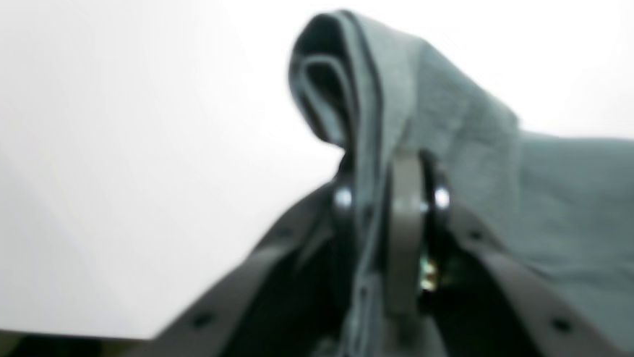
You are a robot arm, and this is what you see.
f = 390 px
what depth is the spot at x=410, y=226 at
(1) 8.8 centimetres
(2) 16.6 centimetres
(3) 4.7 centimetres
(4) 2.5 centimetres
1
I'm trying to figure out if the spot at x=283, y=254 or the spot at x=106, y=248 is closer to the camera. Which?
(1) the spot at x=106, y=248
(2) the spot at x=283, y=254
2
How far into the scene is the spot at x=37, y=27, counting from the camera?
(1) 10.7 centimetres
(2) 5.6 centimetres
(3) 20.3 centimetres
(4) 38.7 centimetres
3
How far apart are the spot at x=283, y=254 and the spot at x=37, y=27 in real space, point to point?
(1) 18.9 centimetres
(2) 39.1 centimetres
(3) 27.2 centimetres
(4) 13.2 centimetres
1
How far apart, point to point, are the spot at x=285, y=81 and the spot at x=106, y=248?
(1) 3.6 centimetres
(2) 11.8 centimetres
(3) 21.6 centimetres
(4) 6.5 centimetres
2
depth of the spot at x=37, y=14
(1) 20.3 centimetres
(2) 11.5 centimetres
1
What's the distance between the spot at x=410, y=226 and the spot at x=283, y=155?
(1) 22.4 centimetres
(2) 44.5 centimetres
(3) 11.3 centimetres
3
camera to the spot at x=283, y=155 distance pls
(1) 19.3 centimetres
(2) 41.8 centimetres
1
